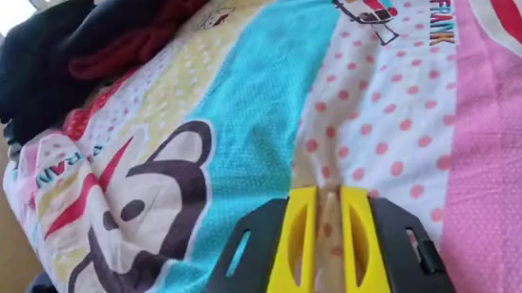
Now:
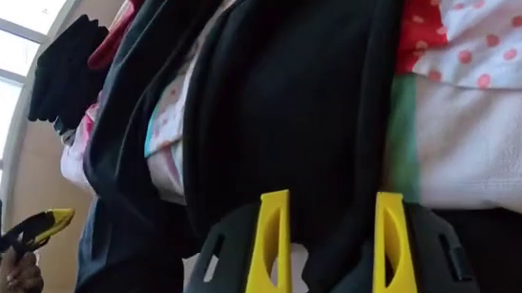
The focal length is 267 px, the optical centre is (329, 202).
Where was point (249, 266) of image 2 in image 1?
moved
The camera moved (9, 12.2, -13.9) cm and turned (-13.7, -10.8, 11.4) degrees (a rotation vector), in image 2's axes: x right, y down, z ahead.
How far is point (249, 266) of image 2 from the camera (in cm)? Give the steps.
Same point in image 1: it moved, so can't triangulate
Depth ~ 8.2 cm
